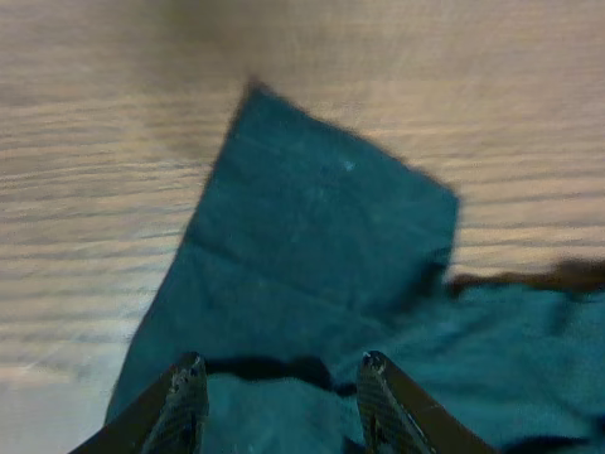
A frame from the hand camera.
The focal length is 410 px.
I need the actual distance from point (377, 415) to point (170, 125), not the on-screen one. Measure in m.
About 0.169 m.
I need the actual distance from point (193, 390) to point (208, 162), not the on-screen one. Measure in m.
About 0.141 m.
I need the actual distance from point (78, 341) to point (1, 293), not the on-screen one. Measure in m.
About 0.045 m.
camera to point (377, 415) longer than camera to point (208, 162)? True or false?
false
